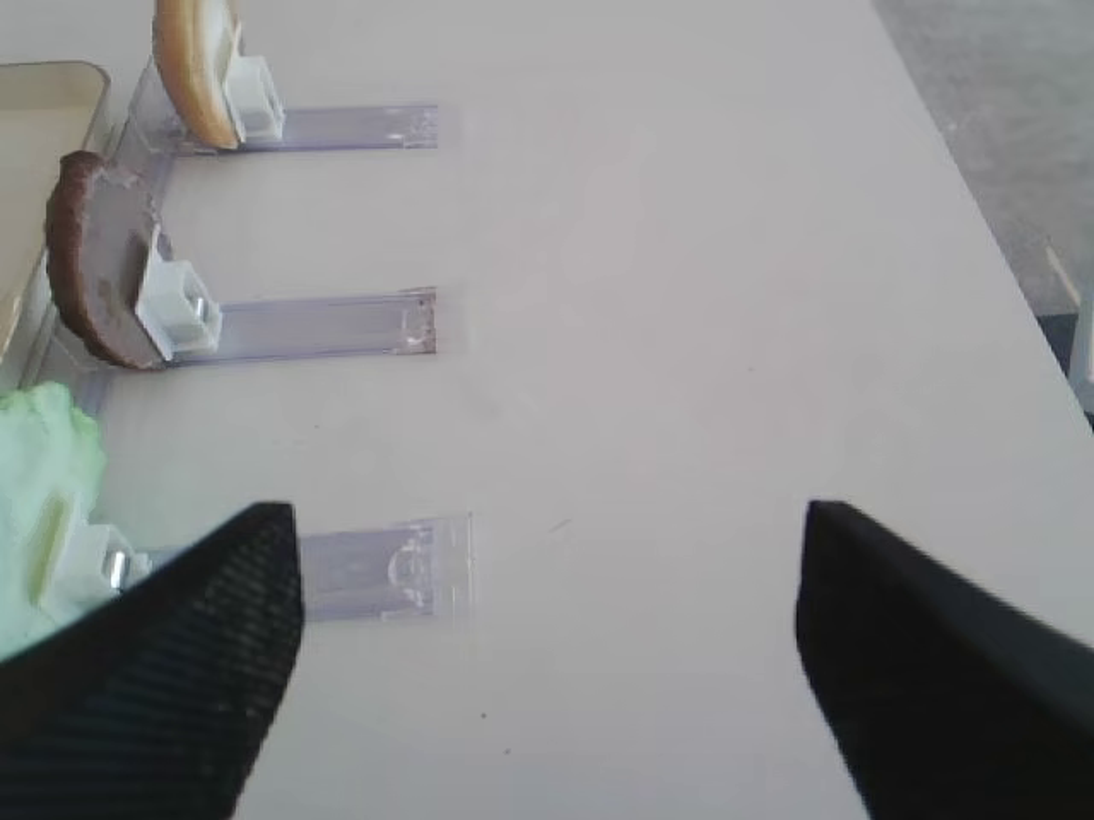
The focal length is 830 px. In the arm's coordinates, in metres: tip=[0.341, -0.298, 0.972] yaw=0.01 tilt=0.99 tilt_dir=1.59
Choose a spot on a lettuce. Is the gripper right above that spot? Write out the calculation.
Lettuce: at (43, 496)
Going straight down, the gripper lands at: (554, 793)
Gap right in the picture: about -0.173 m
Gap up in the picture: about 0.084 m
Picture right, in the arm's axes = (cos(yaw), sin(yaw)) = (cos(0.01), sin(0.01)) = (1.000, 0.010)
Picture up, in the arm's axes = (-sin(yaw), cos(yaw)) = (-0.010, 1.000)
Move = gap right * picture right + gap up * picture up = -0.173 * (1.000, 0.010) + 0.084 * (-0.010, 1.000) = (-0.174, 0.082) m
Goal = tip + move = (0.341, -0.298) + (-0.174, 0.082) = (0.167, -0.216) m
Distance to move = sqrt((-0.174)^2 + 0.082^2) = 0.192 m
Lined up (within 0.02 m)? 0.192 >= 0.02, so no
